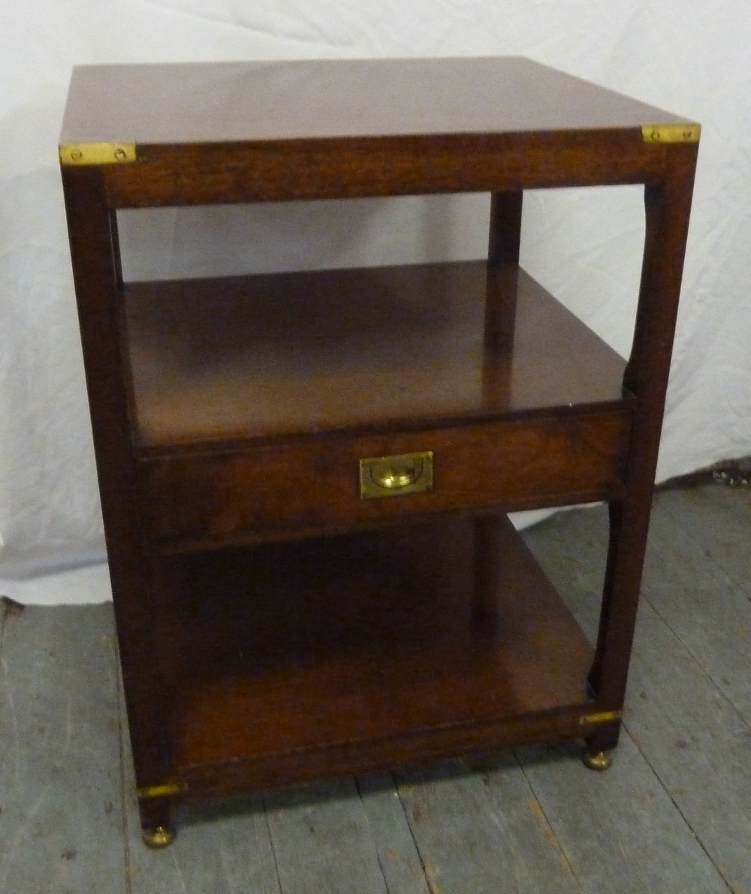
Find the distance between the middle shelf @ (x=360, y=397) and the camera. 1.24 m
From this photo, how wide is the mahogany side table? 0.46 m
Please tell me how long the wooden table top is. 0.48 m
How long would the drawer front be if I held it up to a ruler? 0.38 m
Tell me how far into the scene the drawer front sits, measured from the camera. 1.23 m
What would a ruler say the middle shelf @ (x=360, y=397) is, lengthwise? 0.40 m
